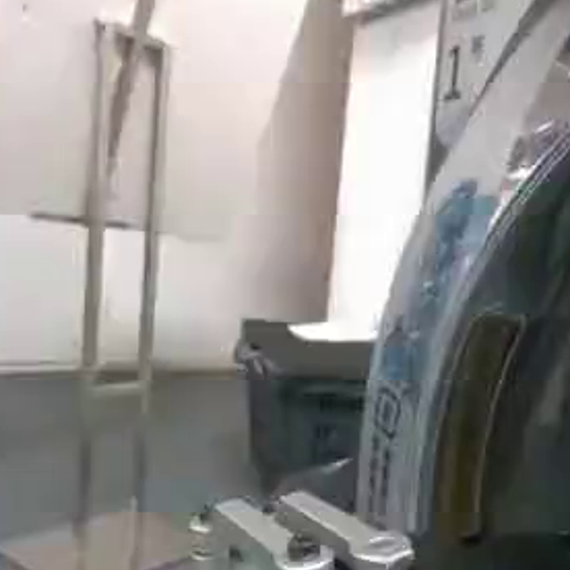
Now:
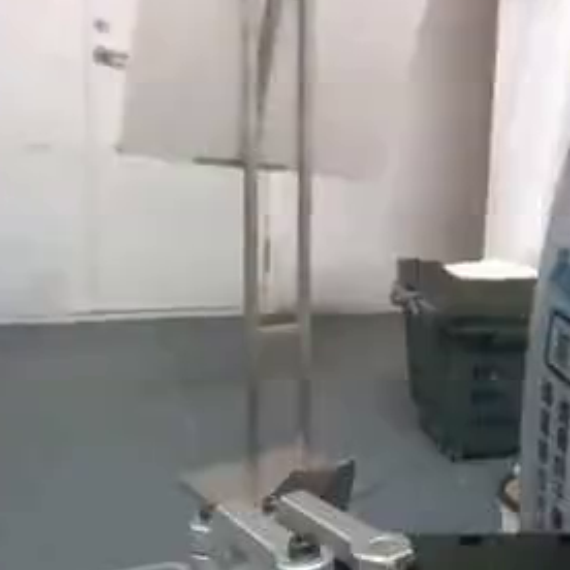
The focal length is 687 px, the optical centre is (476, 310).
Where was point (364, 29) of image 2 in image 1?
[219, 102]
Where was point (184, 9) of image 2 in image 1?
[34, 71]
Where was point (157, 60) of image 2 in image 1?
[0, 119]
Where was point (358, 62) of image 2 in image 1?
[211, 132]
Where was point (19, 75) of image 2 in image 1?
out of view
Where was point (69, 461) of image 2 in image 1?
out of view
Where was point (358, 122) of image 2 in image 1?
[209, 188]
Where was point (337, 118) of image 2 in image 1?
[188, 183]
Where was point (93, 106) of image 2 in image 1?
out of view
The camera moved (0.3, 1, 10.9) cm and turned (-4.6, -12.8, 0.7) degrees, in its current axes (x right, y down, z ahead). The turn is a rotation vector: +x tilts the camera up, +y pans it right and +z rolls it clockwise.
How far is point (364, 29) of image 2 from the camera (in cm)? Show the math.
In image 1: (219, 102)
Lens distortion: small
Corrected for the turn = (219, 102) rotated by (4.6, 12.8, -0.7) degrees = (376, 56)
Shift in y = 56 - 29 = 27 px
Pixels from centre = 56 - 310 = -254 px
Depth = (focal length · move down - pixels from centre · move ahead) / shift = (687 · 1 - (-254) · 10.9) / 27 = (687 - (-2768.6)) / 27 = 3455.6 / 27 = 128.0 cm
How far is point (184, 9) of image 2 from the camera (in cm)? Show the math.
In image 1: (34, 71)
Lens distortion: too large to triangulate
Estimated depth ≈ 109.9 cm
